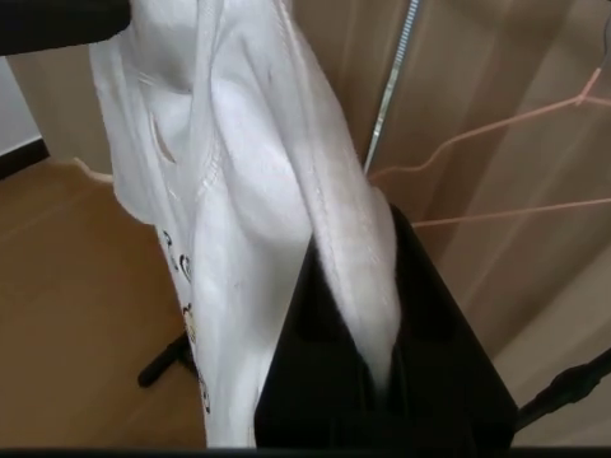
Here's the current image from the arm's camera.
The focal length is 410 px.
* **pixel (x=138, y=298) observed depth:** 138 centimetres
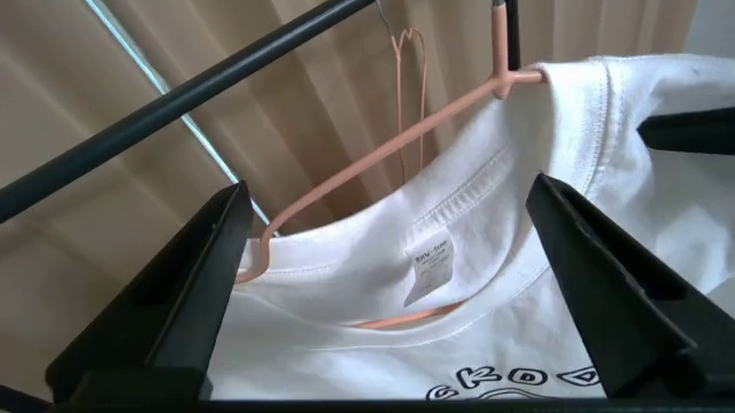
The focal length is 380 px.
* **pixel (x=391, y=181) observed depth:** 80 centimetres
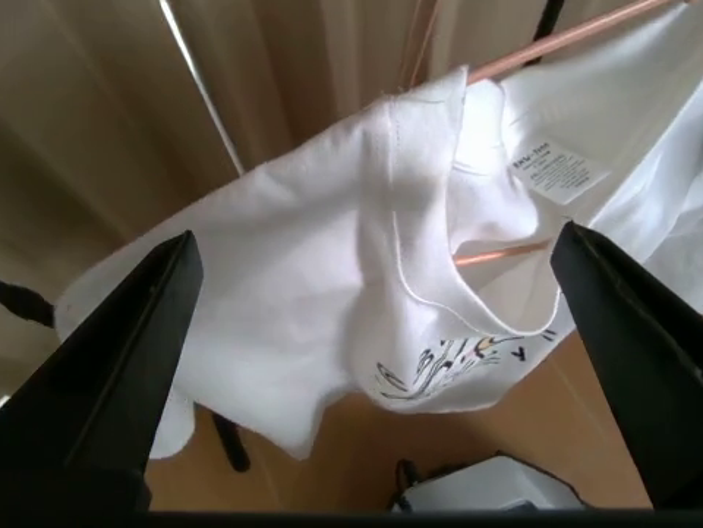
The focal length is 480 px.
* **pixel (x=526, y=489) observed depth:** 96 centimetres
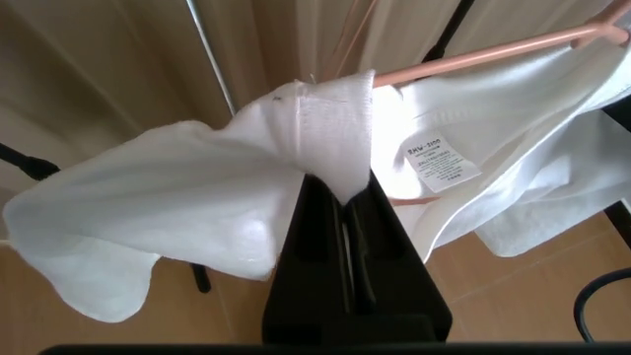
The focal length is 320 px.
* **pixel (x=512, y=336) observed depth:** 121 centimetres
